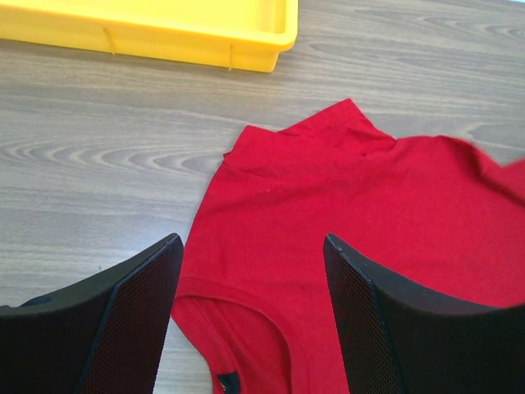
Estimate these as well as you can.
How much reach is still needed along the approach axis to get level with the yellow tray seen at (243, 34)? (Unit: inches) ~9.3 inches
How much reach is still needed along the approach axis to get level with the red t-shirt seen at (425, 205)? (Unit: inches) ~5.2 inches
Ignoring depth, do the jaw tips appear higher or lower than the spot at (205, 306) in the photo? higher
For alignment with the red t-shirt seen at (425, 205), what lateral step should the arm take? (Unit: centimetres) right: 17.8 centimetres
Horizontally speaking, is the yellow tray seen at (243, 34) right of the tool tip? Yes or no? no
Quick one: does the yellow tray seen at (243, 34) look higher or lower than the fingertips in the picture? higher
